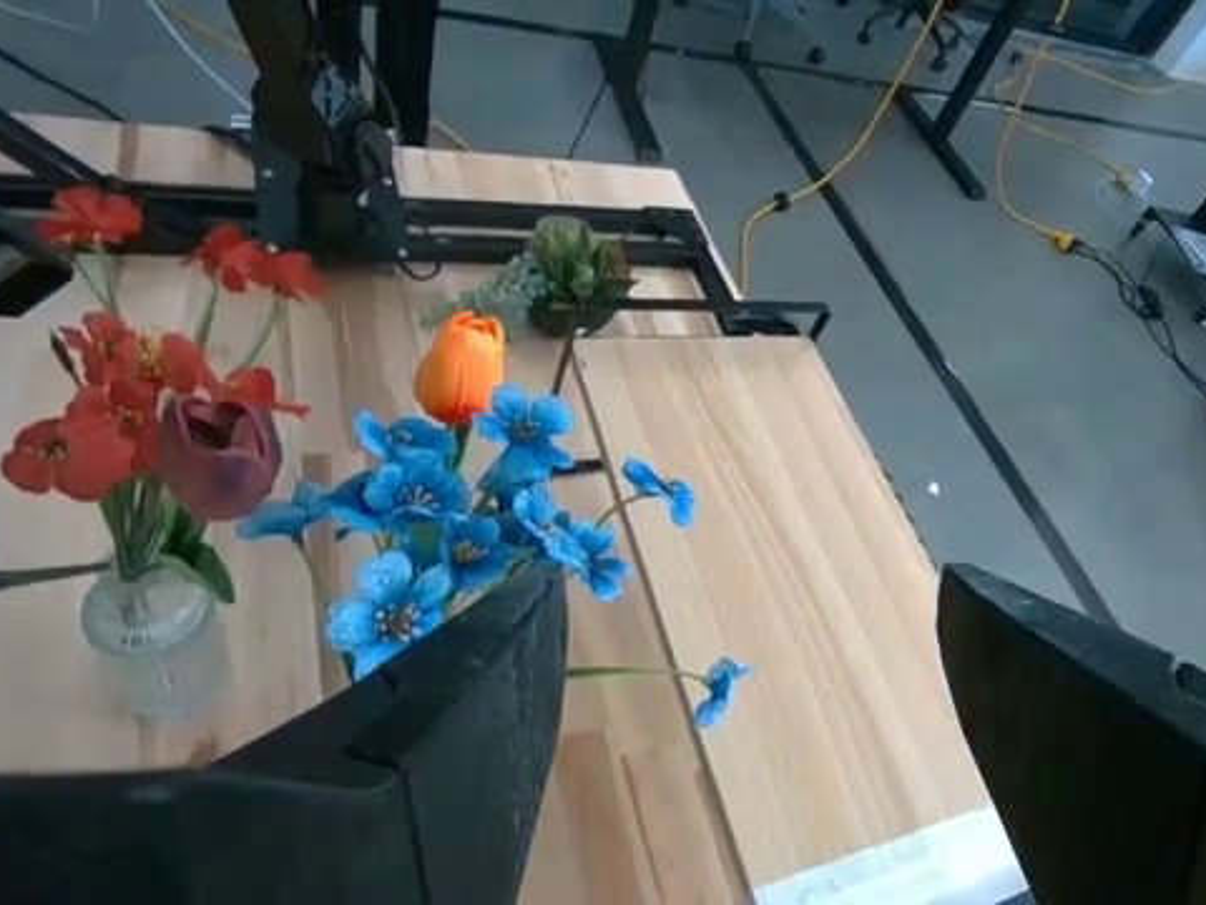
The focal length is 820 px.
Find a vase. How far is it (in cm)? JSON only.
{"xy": [152, 619], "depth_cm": 40.5}
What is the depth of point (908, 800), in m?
0.43
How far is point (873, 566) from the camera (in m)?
0.52
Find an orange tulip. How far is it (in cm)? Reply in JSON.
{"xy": [458, 373], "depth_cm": 31.2}
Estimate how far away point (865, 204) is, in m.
2.90
